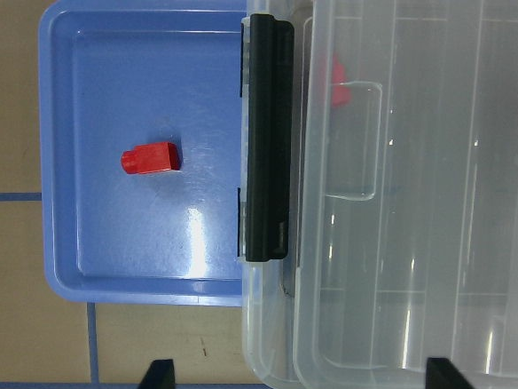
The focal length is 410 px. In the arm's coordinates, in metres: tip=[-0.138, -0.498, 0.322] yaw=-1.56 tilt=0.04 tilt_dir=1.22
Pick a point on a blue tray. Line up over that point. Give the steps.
Blue tray: pixel (141, 71)
Where the gripper would land: (292, 238)
Error right in the image ≈ -0.172 m
Error up in the image ≈ 0.194 m
Image right, in the arm's axes = (cos(yaw), sin(yaw)) = (cos(-1.56), sin(-1.56)) = (0.011, -1.000)
Image up, in the arm's axes = (-sin(yaw), cos(yaw)) = (1.000, 0.011)
Move = error right × image right + error up × image up = -0.172 × (0.011, -1.000) + 0.194 × (1.000, 0.011) = (0.192, 0.174) m
Goal = tip + move = (-0.138, -0.498) + (0.192, 0.174) = (0.054, -0.324) m
Distance to move = √(0.192² + 0.174²) = 0.259 m
Lined up before moving (within 0.02 m)? 0.259 ≥ 0.02, so no
